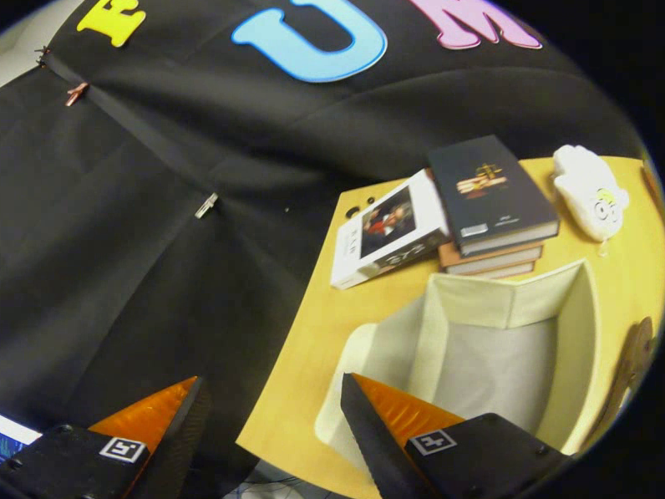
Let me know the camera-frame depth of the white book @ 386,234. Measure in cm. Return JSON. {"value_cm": 53.8}
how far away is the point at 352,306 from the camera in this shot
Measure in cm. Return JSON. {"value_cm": 57.2}
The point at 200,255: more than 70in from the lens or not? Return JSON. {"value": false}
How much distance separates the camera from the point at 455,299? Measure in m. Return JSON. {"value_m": 0.327}
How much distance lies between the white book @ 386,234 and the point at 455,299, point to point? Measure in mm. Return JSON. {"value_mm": 242}
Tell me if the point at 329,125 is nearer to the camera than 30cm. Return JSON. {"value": false}
